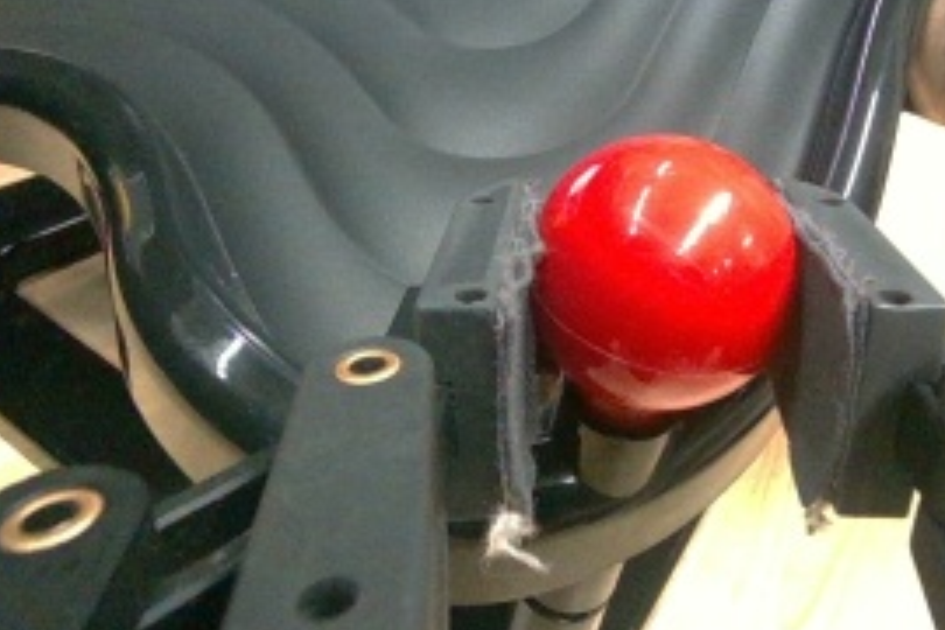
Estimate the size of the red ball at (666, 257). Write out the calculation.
True size ≈ 3.3 cm
Endpoints: (666, 134), (666, 411)
Apparent size = 411 - 134 = 277 px
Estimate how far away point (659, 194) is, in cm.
8.7
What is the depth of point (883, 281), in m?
0.078
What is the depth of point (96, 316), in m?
0.246
